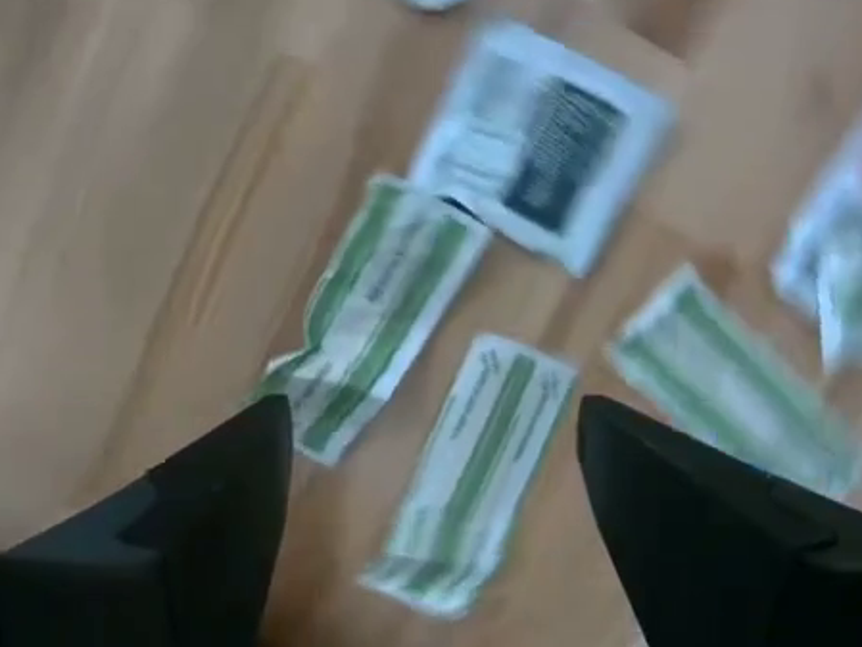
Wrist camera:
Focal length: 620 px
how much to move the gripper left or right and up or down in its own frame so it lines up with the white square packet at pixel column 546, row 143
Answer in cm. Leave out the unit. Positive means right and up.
(+3.3, +4.4)
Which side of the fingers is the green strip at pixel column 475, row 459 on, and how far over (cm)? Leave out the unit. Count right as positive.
+1.6
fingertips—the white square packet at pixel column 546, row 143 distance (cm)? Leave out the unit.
9.4
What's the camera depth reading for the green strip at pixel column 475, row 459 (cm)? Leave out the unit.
18.0
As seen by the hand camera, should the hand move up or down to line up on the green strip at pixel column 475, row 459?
down
